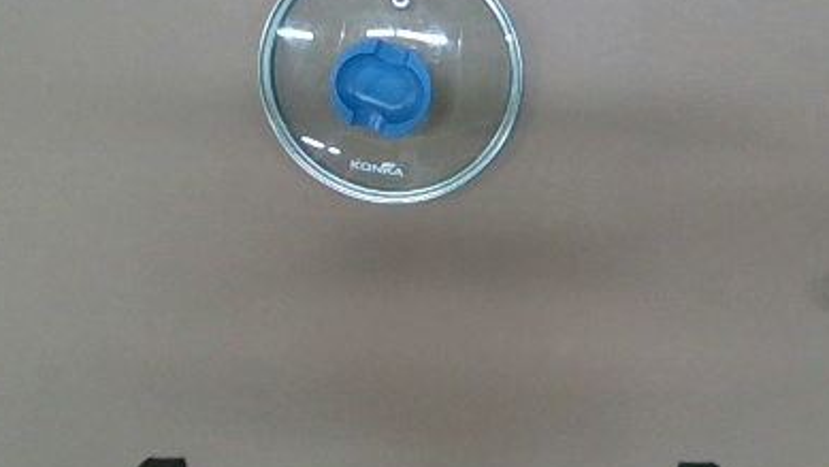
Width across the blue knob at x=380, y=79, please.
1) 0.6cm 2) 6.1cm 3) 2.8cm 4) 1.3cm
2)

